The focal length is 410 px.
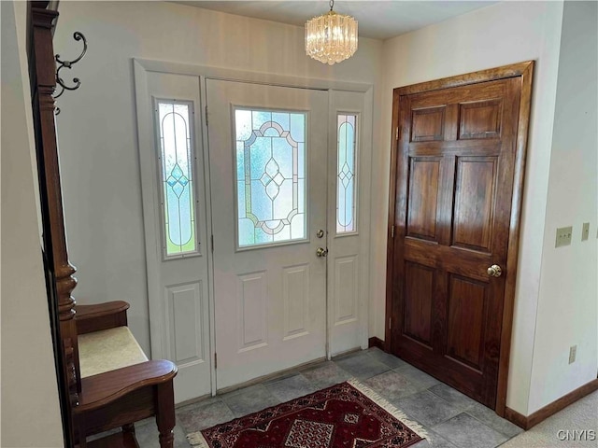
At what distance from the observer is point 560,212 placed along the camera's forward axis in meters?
2.18

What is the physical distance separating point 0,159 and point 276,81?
2.03m

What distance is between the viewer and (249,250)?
8.68ft

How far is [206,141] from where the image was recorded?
2.39 m

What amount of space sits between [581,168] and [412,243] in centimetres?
109

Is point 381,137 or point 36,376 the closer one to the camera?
point 36,376

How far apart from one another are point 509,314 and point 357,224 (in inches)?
46.8

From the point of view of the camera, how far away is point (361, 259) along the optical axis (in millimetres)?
3154

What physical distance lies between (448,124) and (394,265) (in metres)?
1.08

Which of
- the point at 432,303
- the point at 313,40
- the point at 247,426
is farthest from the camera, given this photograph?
the point at 432,303

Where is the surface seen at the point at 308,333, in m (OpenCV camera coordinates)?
(0.07, 0.80, 3.00)

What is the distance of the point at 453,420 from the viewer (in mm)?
2381

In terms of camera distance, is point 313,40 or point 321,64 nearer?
point 313,40

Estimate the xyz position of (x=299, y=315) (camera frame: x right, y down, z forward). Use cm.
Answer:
(0, 65, 294)

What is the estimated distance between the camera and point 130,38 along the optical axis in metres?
2.14

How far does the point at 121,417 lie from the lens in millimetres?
1484

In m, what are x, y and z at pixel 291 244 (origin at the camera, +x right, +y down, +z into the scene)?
(-0.05, 0.14, 2.81)

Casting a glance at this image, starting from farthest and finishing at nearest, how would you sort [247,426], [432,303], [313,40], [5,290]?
[432,303] > [247,426] > [313,40] > [5,290]

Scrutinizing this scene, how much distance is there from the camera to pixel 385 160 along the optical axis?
3.04 meters

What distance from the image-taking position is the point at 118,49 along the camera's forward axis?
2.12 meters

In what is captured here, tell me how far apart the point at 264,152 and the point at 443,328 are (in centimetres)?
166

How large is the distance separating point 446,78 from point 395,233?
1.11 meters
